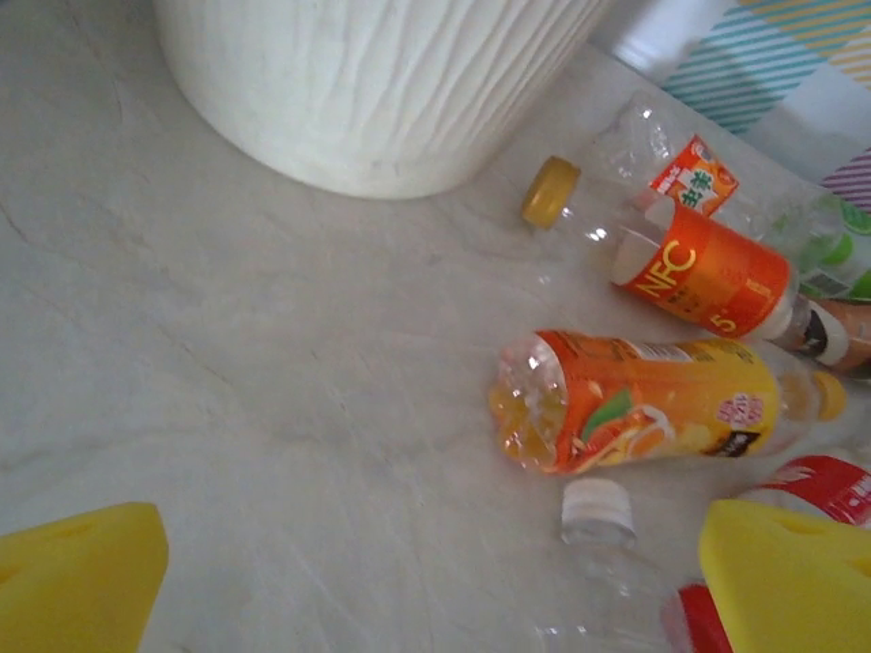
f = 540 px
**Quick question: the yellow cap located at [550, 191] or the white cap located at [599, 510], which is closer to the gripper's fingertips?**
white cap

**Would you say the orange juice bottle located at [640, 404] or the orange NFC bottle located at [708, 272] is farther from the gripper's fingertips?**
orange NFC bottle

